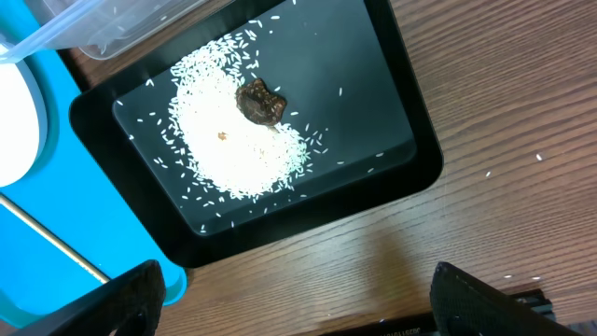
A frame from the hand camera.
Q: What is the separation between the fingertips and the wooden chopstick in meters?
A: 0.384
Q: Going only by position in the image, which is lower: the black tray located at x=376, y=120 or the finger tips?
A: the finger tips
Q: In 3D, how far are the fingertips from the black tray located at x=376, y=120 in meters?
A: 0.198
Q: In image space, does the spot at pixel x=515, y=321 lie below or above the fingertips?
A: below
